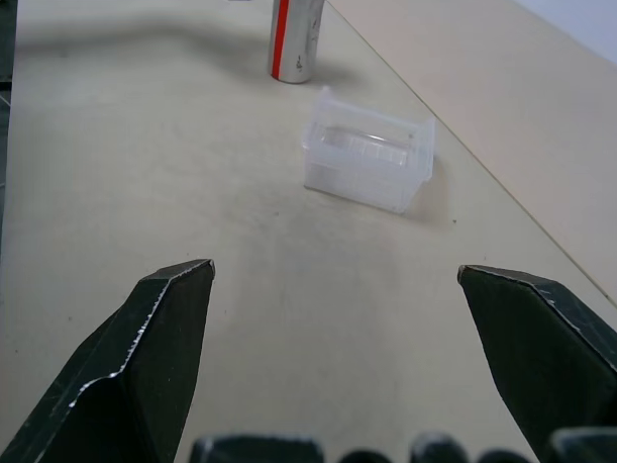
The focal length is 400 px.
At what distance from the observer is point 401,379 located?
0.205 meters

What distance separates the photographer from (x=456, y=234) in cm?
29.5

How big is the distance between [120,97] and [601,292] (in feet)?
1.335

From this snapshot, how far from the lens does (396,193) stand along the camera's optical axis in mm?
295

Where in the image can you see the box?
(369, 153)

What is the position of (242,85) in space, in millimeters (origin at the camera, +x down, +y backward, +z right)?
(-140, -383, -63)

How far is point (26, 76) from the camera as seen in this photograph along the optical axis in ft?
1.117

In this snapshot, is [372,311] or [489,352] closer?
[489,352]

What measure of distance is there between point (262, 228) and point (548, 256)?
213mm

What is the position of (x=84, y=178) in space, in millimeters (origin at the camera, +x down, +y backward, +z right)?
(-37, -274, -155)

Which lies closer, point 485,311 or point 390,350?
point 485,311

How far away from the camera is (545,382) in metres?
0.071

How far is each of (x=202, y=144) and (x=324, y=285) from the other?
158mm

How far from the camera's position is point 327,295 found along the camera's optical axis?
0.793ft

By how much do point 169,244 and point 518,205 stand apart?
0.274 meters

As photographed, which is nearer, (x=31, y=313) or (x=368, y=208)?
(x=31, y=313)

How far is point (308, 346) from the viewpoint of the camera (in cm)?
21.5

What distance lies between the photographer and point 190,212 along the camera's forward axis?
0.270 m
